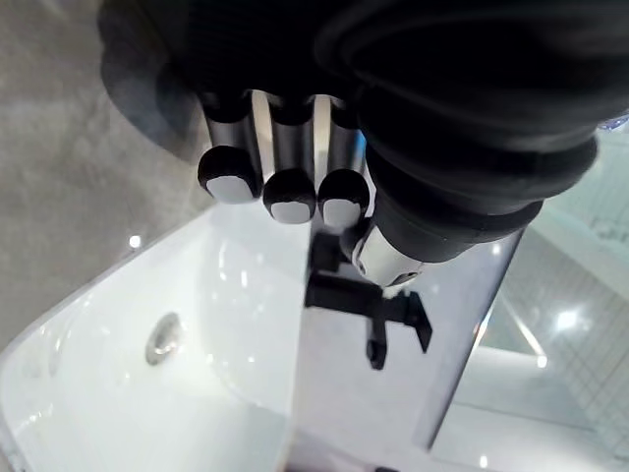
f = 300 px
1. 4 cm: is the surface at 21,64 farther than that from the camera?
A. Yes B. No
A. Yes
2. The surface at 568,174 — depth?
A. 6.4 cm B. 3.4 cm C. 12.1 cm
A. 6.4 cm
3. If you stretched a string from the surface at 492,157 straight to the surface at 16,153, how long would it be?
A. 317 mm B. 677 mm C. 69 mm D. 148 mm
D. 148 mm
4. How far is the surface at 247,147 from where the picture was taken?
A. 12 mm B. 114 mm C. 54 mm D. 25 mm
B. 114 mm
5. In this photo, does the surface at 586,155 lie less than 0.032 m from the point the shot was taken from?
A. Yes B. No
B. No
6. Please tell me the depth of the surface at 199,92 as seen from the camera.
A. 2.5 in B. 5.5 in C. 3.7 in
C. 3.7 in
